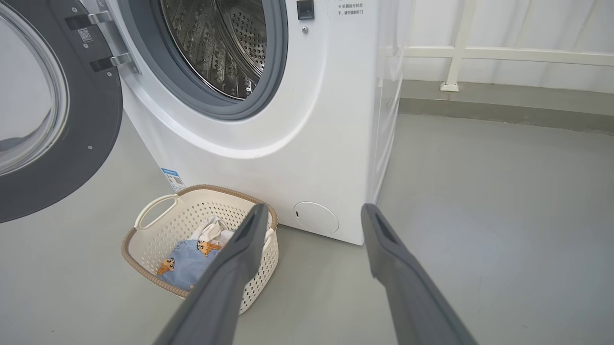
What distance separates the spot at pixel <503, 71> from the camera in cm?
Approximately 96.0 cm

distance from camera to the spot at pixel <526, 294> in cm?
Approximately 40.9 cm

For the log: distance between the spot at pixel <294, 261> and the spot at pixel <337, 332> in cm?
Approximately 16.2 cm

What's the straight distance from the spot at pixel <64, 323> over to the spot at pixel <526, 294> in cm?
Approximately 90.7 cm

distance camera the spot at pixel <294, 261>
[cm]
Approximately 52.2 cm

Is the camera more than 79 cm away from the spot at pixel <84, 56>? Write 1 for yes and 0 for no.
0

Calculate the distance from the spot at pixel <468, 266> to the spot at pixel <84, 56>. [cm]
Approximately 80.9 cm

What depth does the camera see the spot at pixel <64, 323> at in cm?
Approximately 46.6 cm

